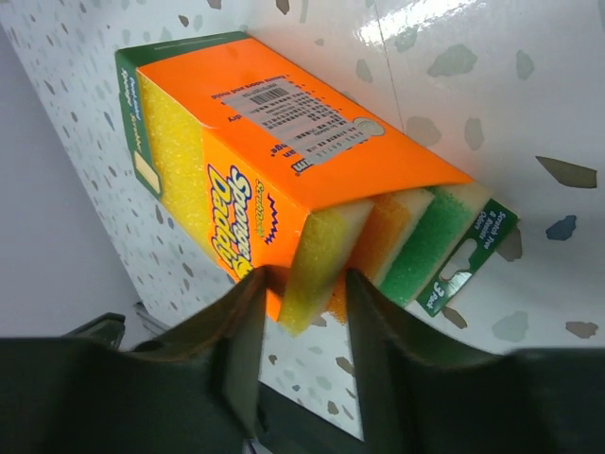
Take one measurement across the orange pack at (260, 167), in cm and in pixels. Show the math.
Actual size ≈ 9.2 cm
Endpoints: (206, 251), (317, 80)
Apparent size = √((317 − 206)² + (251 − 80)²) = 204 px
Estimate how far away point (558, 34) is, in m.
0.103
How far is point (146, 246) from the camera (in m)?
0.486
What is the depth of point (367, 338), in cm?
8.0
